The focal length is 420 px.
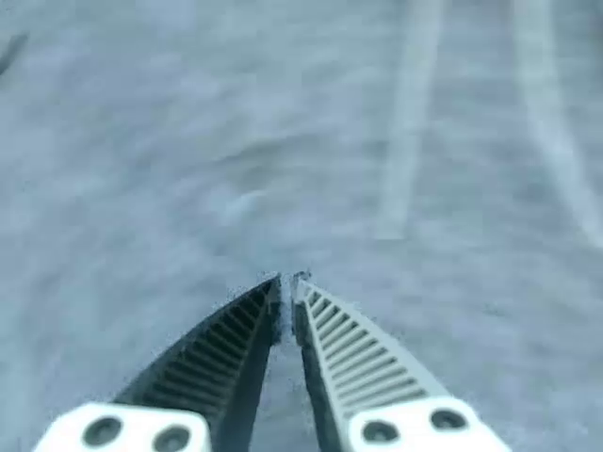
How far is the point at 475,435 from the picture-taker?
0.072 meters

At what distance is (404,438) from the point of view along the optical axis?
72 millimetres

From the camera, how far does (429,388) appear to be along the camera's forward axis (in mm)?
85

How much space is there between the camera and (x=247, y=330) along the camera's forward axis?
0.108 m

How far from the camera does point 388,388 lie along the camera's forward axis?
0.087 m

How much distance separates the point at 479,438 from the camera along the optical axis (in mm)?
72

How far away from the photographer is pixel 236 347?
10.1 cm

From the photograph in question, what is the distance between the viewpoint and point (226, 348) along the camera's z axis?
10.0 centimetres

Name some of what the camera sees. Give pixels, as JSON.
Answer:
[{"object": "pale streaks", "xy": [410, 123]}]
